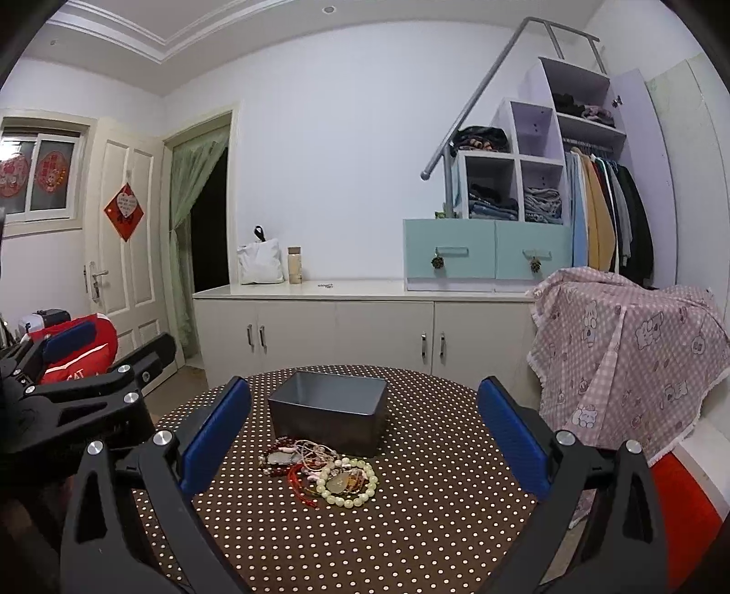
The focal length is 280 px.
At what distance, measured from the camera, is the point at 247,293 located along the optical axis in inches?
48.38

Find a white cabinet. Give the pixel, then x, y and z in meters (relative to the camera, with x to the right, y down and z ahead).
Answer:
[342,328], at (-0.082, 0.113, 1.090)

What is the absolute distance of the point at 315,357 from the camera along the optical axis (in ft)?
3.72

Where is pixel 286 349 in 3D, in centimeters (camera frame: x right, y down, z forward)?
(-32.5, 21.1, 115.7)

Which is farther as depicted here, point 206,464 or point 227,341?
point 227,341

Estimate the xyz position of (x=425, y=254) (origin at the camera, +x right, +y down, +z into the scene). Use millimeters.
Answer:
(240, -174, 1069)

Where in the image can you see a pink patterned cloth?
[628, 351]

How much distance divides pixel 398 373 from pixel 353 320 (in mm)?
554

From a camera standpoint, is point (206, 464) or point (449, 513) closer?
point (206, 464)

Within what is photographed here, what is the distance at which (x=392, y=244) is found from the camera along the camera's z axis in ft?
4.74

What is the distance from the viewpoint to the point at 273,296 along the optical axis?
1132mm

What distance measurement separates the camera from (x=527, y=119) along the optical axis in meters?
0.98

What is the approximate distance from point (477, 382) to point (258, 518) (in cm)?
99.0

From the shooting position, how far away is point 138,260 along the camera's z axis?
1.56m

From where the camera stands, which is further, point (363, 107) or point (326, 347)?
point (363, 107)

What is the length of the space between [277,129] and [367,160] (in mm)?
625

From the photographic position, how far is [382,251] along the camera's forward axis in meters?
1.46

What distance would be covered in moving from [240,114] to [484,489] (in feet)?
7.08

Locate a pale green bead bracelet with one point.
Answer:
(349,485)

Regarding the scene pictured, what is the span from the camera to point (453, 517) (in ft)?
0.67

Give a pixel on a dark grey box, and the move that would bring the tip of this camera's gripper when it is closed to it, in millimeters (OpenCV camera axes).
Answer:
(331, 411), offset (-38, 90, 174)
